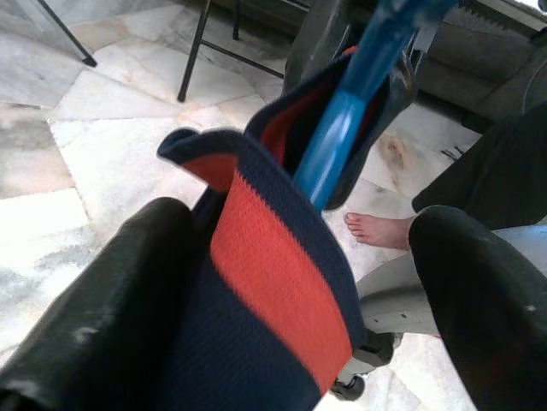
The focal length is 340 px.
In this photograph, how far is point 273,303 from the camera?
2.40 inches

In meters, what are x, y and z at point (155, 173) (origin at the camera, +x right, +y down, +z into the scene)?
(-0.309, -0.087, 0.898)

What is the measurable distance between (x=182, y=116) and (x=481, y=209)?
814 millimetres

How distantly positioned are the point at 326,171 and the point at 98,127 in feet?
3.33

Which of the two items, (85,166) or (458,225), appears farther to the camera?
(85,166)

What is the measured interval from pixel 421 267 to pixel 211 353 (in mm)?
63

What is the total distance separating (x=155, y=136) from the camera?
95.8 centimetres

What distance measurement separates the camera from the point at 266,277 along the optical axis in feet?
0.20

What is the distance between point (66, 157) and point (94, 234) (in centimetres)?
23.6

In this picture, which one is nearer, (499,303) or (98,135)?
(499,303)

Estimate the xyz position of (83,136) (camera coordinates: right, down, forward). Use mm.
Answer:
(-505, -185, 903)

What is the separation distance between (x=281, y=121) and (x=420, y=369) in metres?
0.92

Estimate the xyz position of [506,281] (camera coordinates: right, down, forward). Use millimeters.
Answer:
(43, 14, 63)

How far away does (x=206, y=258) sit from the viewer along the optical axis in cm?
6.8

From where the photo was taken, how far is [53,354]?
0.05m

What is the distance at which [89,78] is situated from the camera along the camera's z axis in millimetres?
1010

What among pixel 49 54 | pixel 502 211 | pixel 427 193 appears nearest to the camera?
pixel 502 211

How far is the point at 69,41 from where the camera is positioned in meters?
0.98

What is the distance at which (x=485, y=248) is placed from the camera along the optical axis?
7.1 centimetres

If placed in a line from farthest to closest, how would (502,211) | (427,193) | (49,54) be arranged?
(49,54)
(427,193)
(502,211)

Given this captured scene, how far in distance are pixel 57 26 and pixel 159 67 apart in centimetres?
28.6

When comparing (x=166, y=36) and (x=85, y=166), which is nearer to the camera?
(x=85, y=166)

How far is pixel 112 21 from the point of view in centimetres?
116.7
